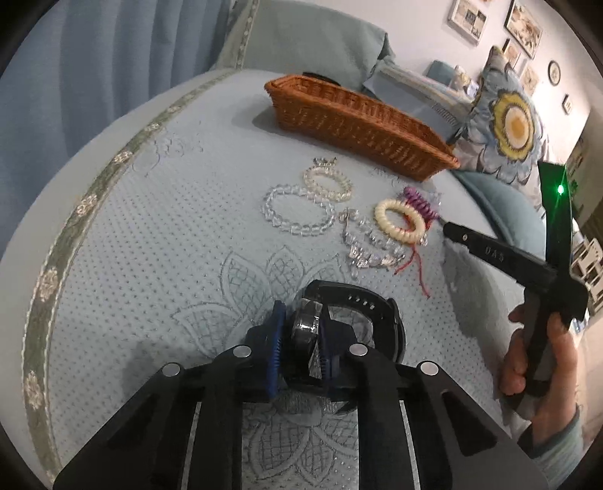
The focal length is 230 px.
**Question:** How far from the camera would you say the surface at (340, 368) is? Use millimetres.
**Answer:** 71 mm

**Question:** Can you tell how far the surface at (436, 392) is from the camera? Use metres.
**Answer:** 0.052 m

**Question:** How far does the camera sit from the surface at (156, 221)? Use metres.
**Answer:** 0.151 m

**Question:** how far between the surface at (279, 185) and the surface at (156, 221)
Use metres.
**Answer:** 0.113 m

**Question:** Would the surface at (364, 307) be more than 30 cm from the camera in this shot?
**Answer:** no

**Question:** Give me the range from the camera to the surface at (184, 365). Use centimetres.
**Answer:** 10.1 cm

